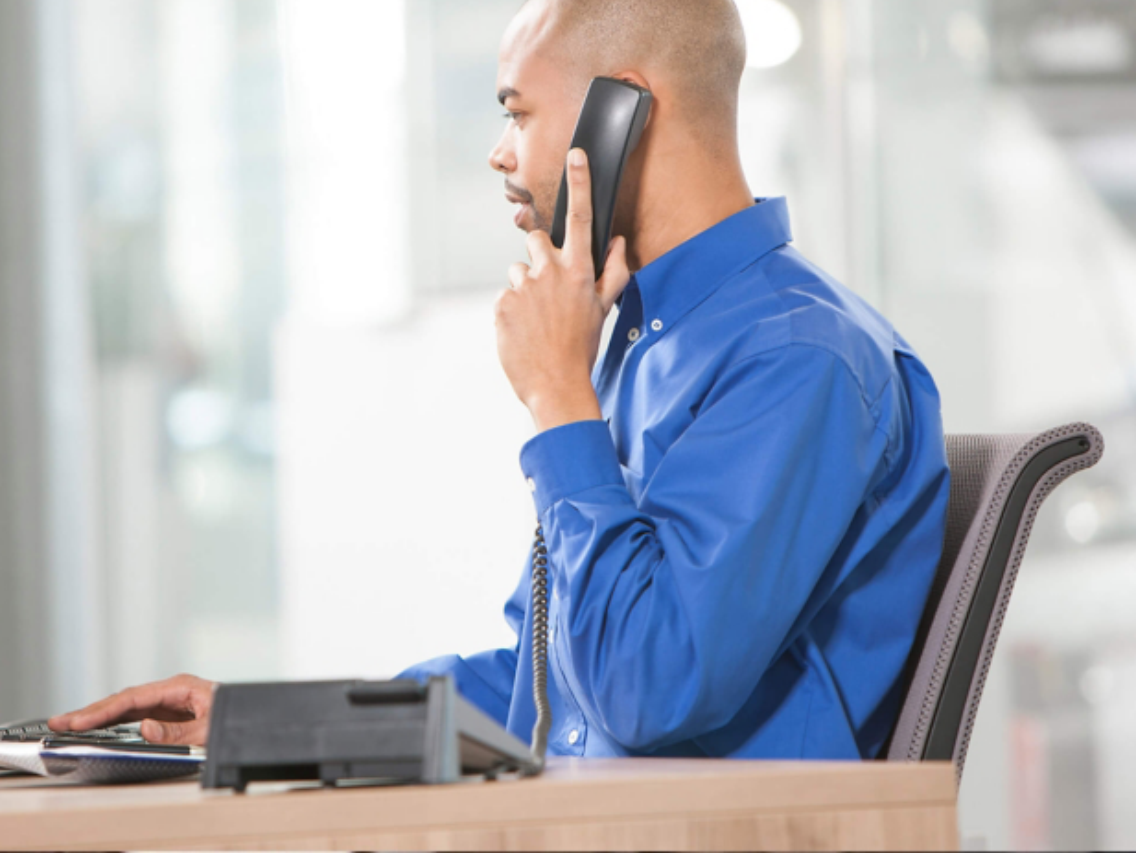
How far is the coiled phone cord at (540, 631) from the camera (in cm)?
378.5
